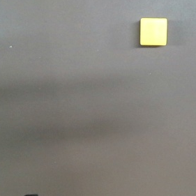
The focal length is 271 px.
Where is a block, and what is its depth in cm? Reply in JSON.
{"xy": [154, 32], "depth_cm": 51.5}
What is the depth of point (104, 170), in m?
0.633
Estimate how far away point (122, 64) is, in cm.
57.4
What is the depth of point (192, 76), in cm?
57.8
